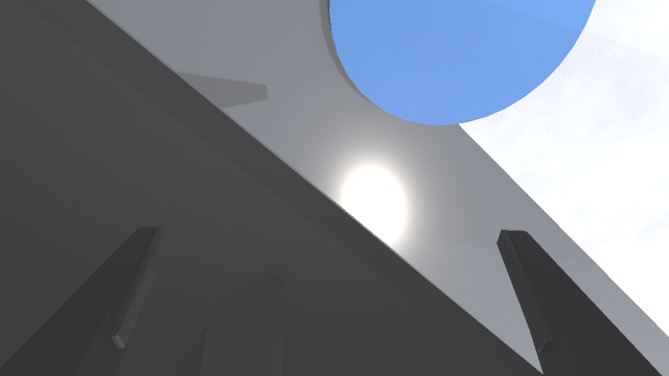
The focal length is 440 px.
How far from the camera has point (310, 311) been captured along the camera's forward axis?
1.765m

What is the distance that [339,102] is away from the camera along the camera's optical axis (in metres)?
0.191

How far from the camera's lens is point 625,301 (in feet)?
0.956

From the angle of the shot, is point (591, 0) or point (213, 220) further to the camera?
point (213, 220)

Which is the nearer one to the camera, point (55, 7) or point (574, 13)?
point (574, 13)

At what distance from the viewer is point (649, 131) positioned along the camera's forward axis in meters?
0.211

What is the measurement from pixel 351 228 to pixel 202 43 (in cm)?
135.8

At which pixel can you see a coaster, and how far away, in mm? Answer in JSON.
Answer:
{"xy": [453, 52], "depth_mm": 177}

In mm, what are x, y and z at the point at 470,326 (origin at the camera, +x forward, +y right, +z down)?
(1900, 585, 594)

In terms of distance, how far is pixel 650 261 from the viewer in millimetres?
268

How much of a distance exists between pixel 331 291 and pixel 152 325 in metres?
0.724

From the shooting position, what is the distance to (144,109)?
1.198 metres

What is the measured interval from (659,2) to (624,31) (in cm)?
1.5

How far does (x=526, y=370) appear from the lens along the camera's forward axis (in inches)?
84.60

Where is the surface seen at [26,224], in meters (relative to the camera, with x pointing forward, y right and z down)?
(1.403, -0.974, 0.114)

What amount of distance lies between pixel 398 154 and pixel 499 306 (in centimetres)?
14.1

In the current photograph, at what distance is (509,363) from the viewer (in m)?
2.104

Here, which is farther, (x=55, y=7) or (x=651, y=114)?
(x=55, y=7)
